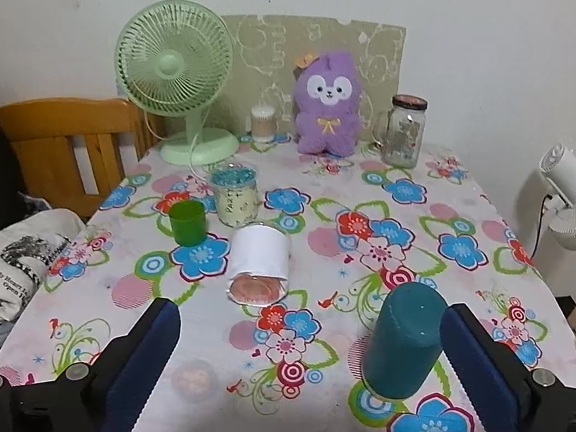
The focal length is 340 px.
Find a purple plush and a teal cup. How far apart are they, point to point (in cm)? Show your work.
Purple plush: at (329, 110), depth ≈ 66.2 cm
Teal cup: at (402, 341), depth ≈ 22.4 cm
Offset across the image ≈ 29.3 cm
Depth offset = 66.2 − 22.4 = 43.8 cm
Total distance = √(offset across the image² + depth offset²) = √(29.3² + 43.8²) = 52.7 cm
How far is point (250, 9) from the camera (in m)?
0.636
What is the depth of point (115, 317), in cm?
32.7
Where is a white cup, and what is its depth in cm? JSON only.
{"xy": [259, 261], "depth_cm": 34.3}
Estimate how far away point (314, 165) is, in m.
0.666
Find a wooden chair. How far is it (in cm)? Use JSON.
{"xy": [73, 146], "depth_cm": 78.0}
